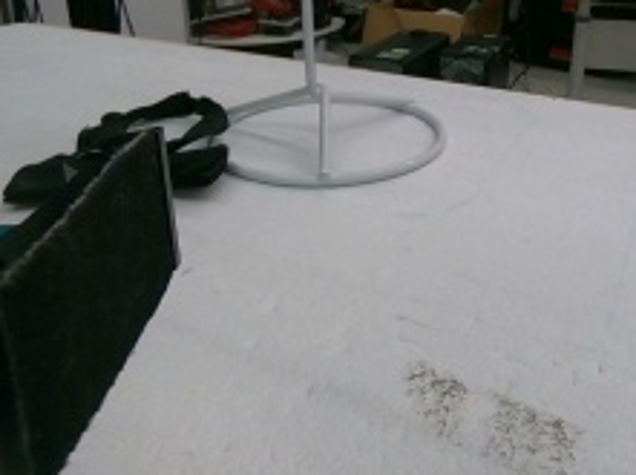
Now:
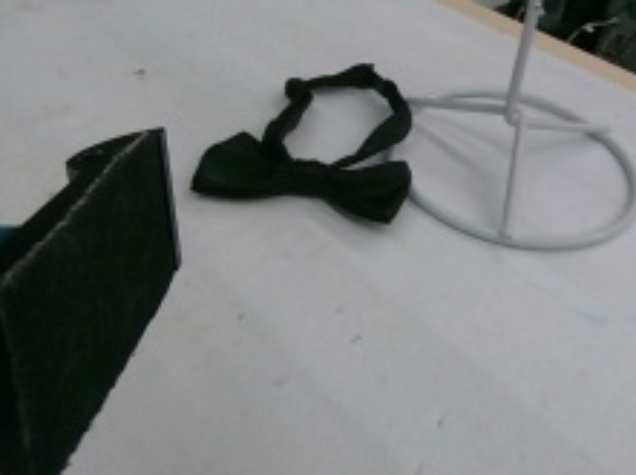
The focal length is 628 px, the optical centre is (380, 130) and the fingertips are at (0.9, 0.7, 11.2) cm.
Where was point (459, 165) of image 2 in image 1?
[280, 148]
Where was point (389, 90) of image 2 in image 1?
[204, 104]
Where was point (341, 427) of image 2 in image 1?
[175, 331]
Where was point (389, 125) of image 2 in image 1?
[205, 123]
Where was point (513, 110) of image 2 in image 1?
[315, 87]
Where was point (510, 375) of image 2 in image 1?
[339, 264]
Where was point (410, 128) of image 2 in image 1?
[227, 126]
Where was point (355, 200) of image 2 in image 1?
[178, 177]
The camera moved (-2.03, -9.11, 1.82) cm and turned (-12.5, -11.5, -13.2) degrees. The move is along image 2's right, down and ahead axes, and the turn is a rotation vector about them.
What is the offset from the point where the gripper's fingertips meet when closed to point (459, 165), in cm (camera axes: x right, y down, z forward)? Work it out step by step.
Match in image 1: (280, 148)
Lens distortion: small
Corrected for the turn = (280, 148) rotated by (12.5, 11.5, 13.2) degrees = (420, 2)
Shift in y = 2 - 165 = -163 px
Pixels from centre = 2 - 130 = -128 px
Depth = (focal length × move down - pixels from centre × move ahead) / shift = (628 × (-9.11) - (-128) × 1.82) / (-163) = (-5721.08 - (-232.96)) / (-163) = -5488.12 / (-163) = 33.7 cm
Right of the camera = (x - centre x) × depth / focal length = (459 - 380) × 33.7 / 628 = 4.2 cm
Down from the camera = (y - centre y) × depth / focal length = (165 - 130) × 33.7 / 628 = 1.9 cm
Offset = (right, down, depth) - fingertips = (4.2, 1.9, 33.7) - (0.9, 0.7, 11.2) = (3.3, 1.2, 22.5) cm
Would closing now pinch that exact spot? no
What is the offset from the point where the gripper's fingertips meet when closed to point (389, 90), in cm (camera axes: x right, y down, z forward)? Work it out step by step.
Match in image 1: (204, 104)
Lens distortion: small
Corrected for the turn = (204, 104) rotated by (12.5, 11.5, 13.2) degrees = (356, -59)
Shift in y = -59 - 90 = -149 px
Pixels from centre = -59 - 130 = -189 px
Depth = (focal length × move down - pixels from centre × move ahead) / shift = (628 × (-9.11) - (-189) × 1.82) / (-149) = (-5721.08 - (-343.98)) / (-149) = -5377.1 / (-149) = 36.1 cm
Right of the camera = (x - centre x) × depth / focal length = (389 - 380) × 36.1 / 628 = 0.5 cm
Down from the camera = (y - centre y) × depth / focal length = (90 - 130) × 36.1 / 628 = -2.3 cm
Offset = (right, down, depth) - fingertips = (0.5, -2.3, 36.1) - (0.9, 0.7, 11.2) = (-0.4, -3.0, 24.9) cm
Would closing now pinch that exact spot? no
